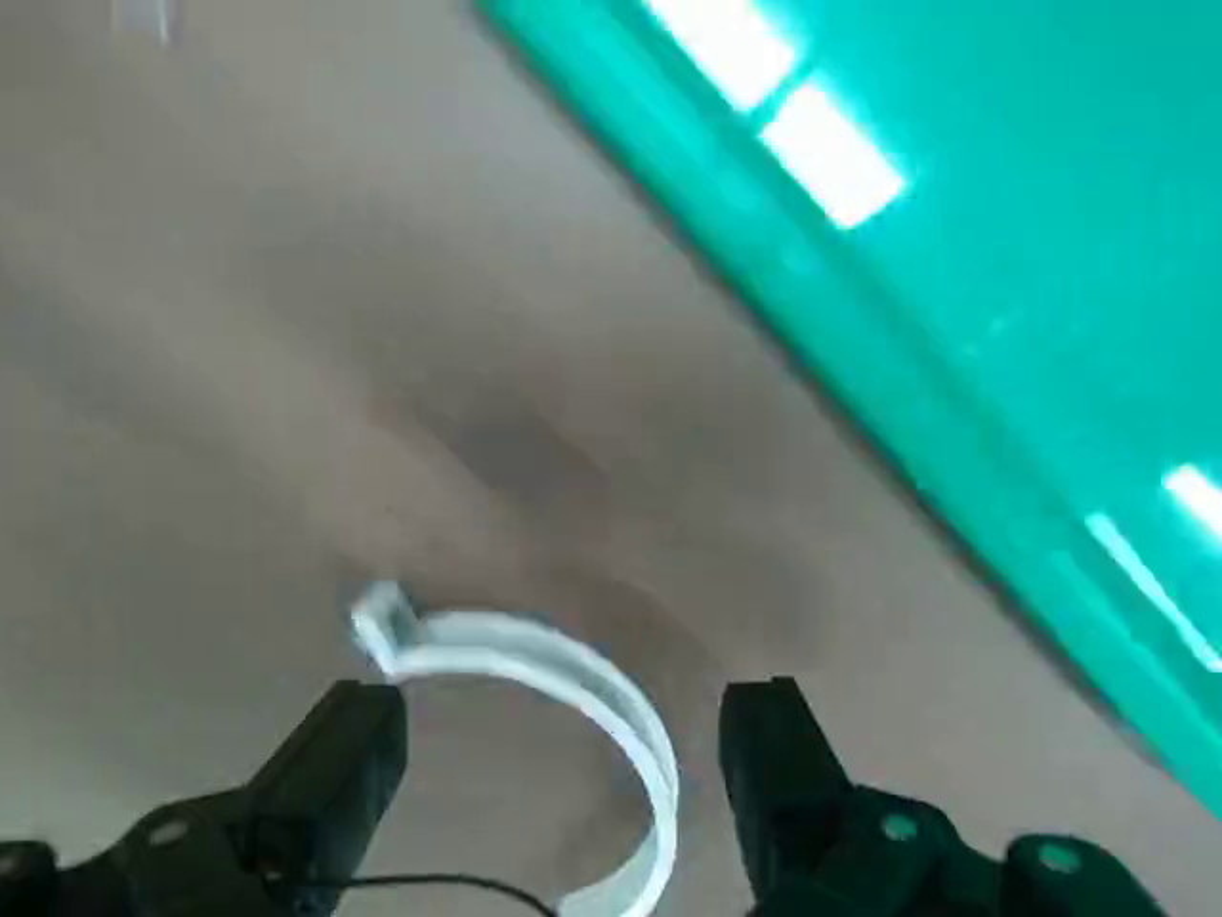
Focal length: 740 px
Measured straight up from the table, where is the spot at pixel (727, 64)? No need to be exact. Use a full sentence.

Measured up from the table, the spot at pixel (727, 64) is at 0 inches.

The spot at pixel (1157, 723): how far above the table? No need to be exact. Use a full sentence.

Measured up from the table, the spot at pixel (1157, 723) is at 1 inch.

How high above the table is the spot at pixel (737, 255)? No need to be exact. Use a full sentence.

The spot at pixel (737, 255) is 1 inch above the table.

